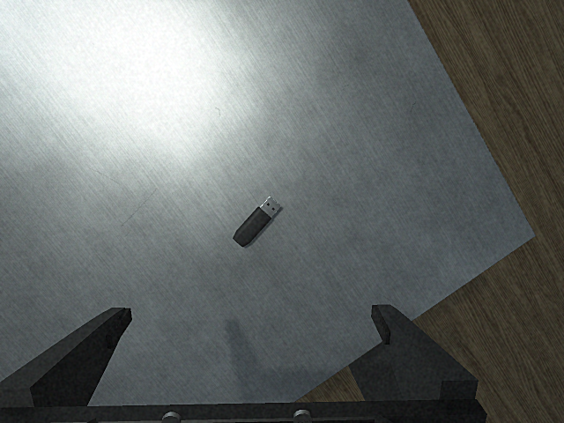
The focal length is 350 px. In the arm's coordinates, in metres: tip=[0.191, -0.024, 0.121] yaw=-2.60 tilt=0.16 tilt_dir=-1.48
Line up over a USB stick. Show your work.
USB stick: pixel (256, 222)
Going straight down, the gripper lands at: (250, 245)
Gap right in the picture ≈ 0.004 m
Gap up in the picture ≈ 0.021 m
Picture right, in the arm's axes = (cos(yaw), sin(yaw)) = (cos(-2.60), sin(-2.60)) = (-0.857, -0.516)
Picture up, in the arm's axes = (-sin(yaw), cos(yaw)) = (0.516, -0.857)
Move = gap right * picture right + gap up * picture up = 0.004 * (-0.857, -0.516) + 0.021 * (0.516, -0.857) = (0.007, -0.020) m
Target = tip + move = (0.191, -0.024) + (0.007, -0.020) = (0.198, -0.044) m
Length of the move = sqrt(0.007^2 + (-0.020)^2) = 0.021 m
Lined up to begin with (within 0.02 m)? 0.021 >= 0.02, so no
